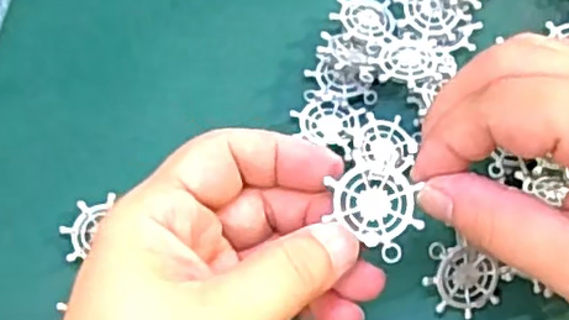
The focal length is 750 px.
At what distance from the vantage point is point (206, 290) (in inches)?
8.14

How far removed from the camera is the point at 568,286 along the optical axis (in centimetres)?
20.4

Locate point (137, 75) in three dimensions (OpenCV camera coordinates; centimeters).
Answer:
(-6.5, -3.7, 35.4)

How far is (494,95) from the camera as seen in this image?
21.0cm

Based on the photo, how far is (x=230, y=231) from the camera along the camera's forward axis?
0.803ft

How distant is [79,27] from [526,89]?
0.763 ft

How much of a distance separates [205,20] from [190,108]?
1.86 inches

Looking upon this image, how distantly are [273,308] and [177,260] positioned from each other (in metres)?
0.033

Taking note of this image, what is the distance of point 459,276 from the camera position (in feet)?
0.917

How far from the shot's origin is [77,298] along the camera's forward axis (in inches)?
8.64

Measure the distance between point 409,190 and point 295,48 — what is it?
0.131 m

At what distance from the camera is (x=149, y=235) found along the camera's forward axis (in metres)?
0.222

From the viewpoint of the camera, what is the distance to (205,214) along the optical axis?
0.234 m

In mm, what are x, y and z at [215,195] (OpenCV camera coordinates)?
(-21, 12, 238)

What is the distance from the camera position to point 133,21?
0.366 meters

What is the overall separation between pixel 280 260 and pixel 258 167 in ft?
0.127

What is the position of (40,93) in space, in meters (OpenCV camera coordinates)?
(-0.108, -0.029, 0.357)

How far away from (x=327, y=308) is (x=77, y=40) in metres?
0.196
